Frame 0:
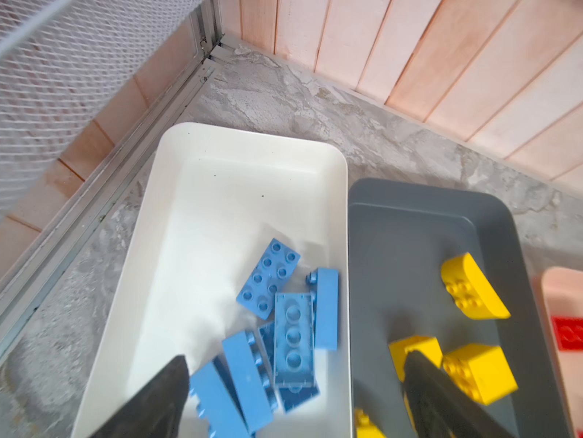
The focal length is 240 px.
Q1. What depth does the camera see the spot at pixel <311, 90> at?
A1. 34.6 cm

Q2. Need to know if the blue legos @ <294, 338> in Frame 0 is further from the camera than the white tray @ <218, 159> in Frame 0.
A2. no

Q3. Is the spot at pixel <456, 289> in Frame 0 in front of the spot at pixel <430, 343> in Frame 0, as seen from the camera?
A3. no

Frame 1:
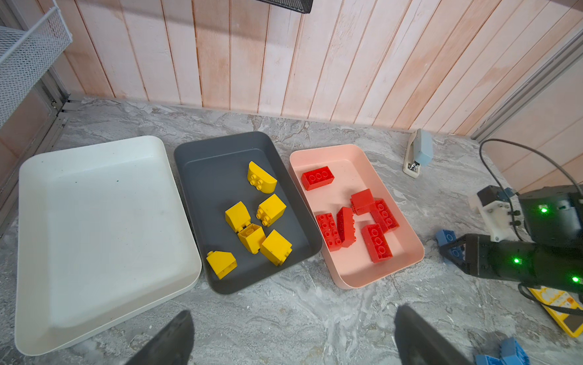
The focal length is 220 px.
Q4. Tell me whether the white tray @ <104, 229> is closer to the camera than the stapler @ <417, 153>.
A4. yes

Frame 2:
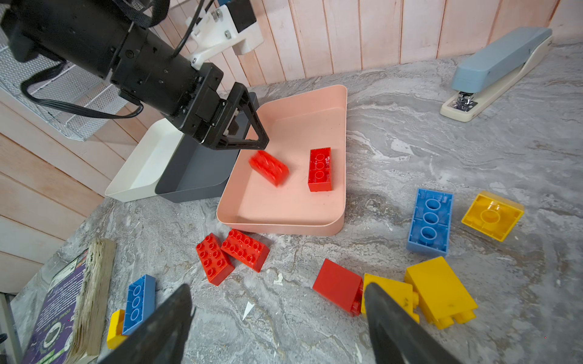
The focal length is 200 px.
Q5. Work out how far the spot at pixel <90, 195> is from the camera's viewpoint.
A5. 60.6 cm

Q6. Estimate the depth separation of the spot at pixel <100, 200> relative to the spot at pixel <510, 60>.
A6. 38.0 cm

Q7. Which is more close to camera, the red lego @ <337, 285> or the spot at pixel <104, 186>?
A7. the red lego @ <337, 285>

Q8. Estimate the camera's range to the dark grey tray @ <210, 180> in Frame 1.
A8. 42.8 cm

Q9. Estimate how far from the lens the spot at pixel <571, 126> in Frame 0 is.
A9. 31.0 cm

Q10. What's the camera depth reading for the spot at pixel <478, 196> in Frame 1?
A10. 39.2 cm

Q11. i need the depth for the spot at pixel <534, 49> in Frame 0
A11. 26.9 cm

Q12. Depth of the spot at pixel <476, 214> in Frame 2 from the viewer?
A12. 20.1 cm

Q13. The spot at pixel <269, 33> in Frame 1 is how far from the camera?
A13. 47.7 cm

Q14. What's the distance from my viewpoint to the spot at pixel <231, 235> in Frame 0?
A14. 25.4 cm

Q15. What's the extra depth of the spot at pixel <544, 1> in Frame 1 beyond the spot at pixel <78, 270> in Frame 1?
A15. 20.2 cm

